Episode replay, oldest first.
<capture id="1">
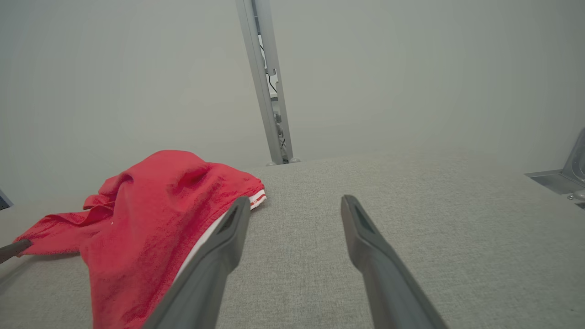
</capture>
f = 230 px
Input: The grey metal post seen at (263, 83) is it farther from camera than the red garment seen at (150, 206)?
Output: Yes.
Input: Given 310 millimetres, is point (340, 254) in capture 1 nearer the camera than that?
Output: Yes.
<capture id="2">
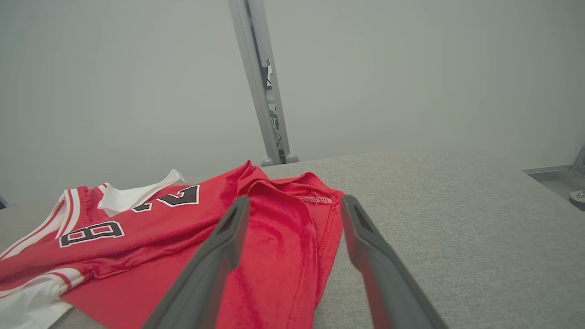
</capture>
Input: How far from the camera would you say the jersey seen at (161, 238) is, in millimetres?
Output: 234 millimetres.
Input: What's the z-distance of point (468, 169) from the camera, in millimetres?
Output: 299 millimetres.
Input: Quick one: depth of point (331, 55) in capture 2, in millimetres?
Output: 537 millimetres.
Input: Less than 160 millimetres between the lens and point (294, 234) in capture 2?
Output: No.
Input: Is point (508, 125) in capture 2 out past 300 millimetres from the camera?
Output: Yes.
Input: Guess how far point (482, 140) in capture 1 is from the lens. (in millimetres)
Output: 663 millimetres.
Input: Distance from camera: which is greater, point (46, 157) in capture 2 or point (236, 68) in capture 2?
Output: Point (46, 157) in capture 2.
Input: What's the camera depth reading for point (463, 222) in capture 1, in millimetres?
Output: 226 millimetres.
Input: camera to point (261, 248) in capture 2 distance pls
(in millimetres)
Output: 220 millimetres.
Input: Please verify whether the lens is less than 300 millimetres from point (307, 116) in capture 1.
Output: No.
